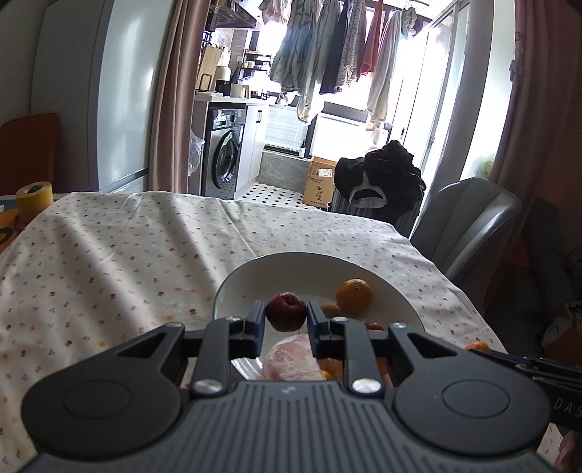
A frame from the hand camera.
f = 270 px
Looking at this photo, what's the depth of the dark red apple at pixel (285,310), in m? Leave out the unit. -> 0.130
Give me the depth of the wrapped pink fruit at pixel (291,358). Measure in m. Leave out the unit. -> 0.187
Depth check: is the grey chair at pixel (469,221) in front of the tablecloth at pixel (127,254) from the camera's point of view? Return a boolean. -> False
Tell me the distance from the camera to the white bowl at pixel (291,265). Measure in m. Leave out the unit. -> 0.311
